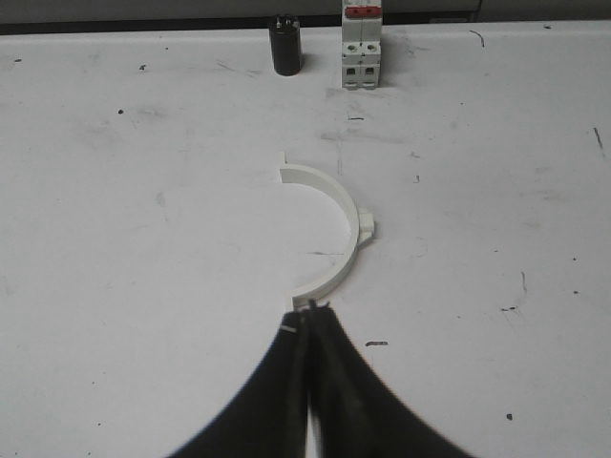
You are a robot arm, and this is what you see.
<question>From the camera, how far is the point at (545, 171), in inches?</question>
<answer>About 15.6 in from the camera.</answer>
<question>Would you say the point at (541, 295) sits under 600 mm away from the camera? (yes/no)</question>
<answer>Yes.</answer>
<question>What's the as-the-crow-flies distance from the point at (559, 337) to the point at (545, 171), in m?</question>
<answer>About 0.142 m, straight-line.</answer>
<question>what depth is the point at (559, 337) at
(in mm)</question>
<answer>About 324 mm.</answer>
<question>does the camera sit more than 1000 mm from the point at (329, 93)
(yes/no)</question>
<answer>No.</answer>
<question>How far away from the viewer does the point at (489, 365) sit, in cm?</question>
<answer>About 31.8 cm.</answer>
